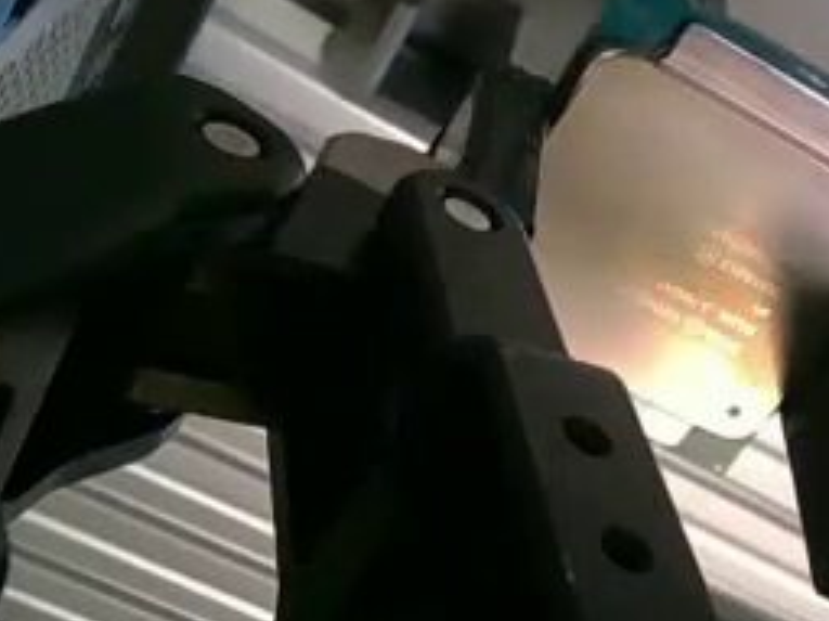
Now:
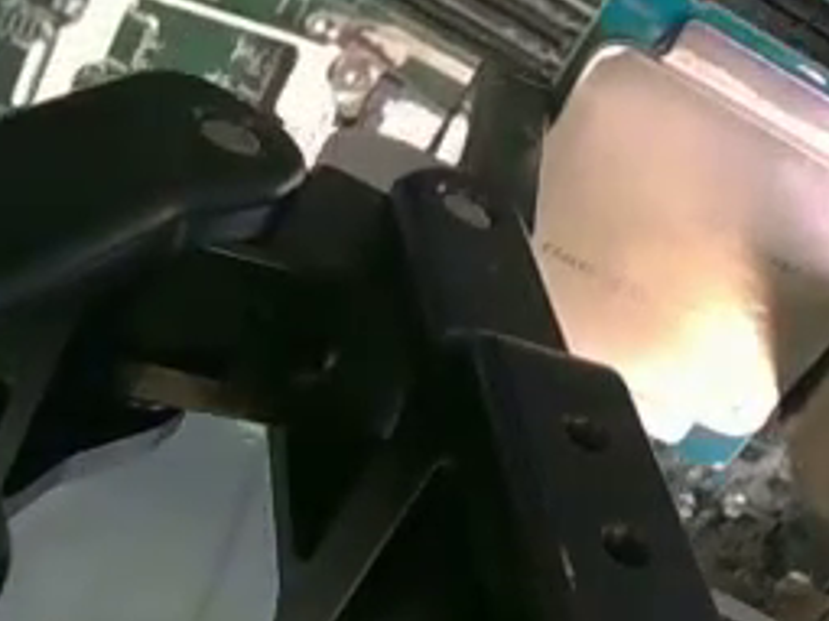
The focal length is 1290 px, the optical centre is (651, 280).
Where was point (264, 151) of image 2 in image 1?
on the gripper
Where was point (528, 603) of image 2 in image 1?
on the gripper
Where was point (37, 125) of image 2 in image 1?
on the gripper
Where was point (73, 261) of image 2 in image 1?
on the gripper
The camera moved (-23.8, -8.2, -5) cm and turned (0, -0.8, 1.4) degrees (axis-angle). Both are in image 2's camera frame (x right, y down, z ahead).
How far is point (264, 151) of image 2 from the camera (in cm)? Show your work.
Match in image 1: it moves with the camera, so can't triangulate
Depth ~ 10.6 cm
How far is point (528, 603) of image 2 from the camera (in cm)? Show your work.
Match in image 1: it moves with the camera, so can't triangulate
Depth ~ 7.3 cm
